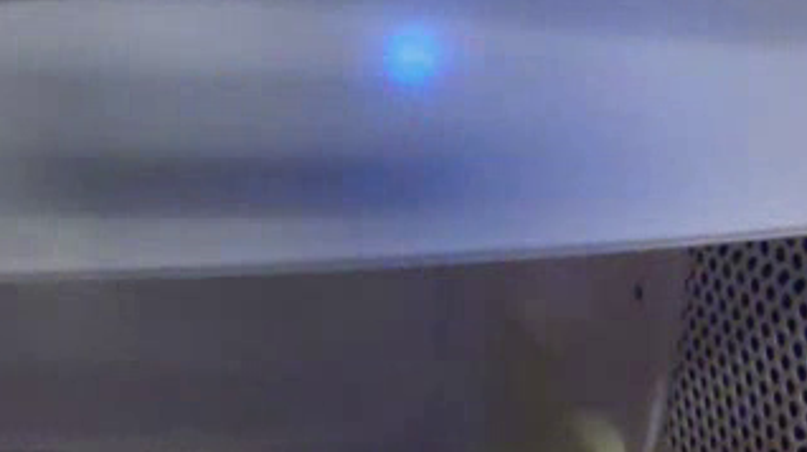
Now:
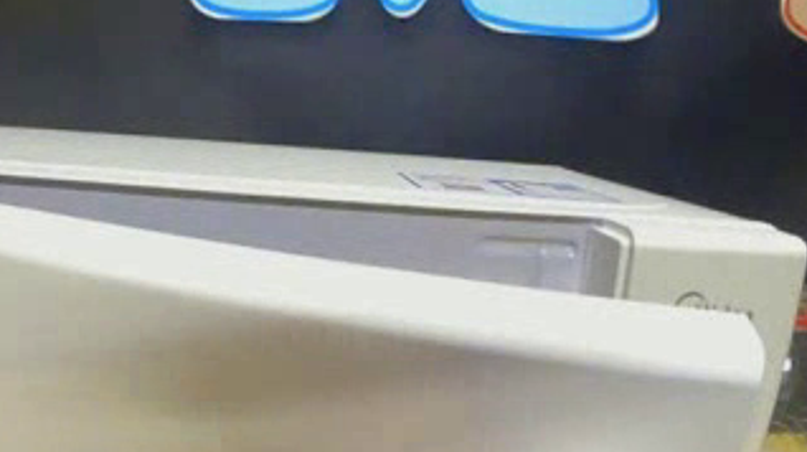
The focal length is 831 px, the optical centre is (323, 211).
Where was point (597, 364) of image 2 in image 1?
moved
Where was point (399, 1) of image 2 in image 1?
out of view
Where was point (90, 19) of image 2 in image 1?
out of view
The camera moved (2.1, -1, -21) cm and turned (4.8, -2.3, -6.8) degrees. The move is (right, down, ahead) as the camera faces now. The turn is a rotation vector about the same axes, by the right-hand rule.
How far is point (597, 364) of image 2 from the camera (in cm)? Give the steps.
Same point in image 1: it moved, so can't triangulate
Depth by eye ≈ 13.0 cm
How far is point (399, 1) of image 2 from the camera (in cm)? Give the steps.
Same point in image 1: out of view, so can't triangulate
Depth by eye ≈ 57.2 cm
